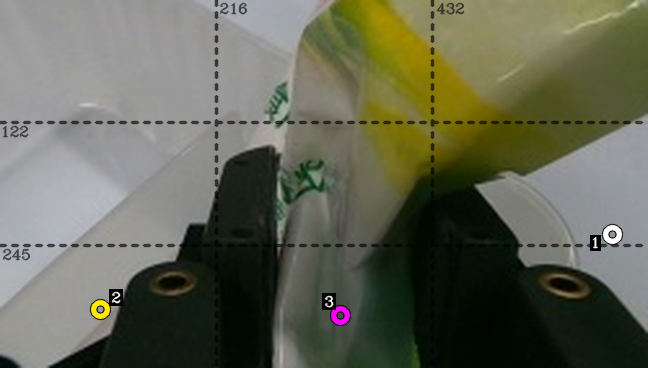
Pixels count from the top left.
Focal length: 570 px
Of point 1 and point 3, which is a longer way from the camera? Point 1
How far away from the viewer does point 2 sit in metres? 0.173m
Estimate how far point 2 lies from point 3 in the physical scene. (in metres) 0.114m
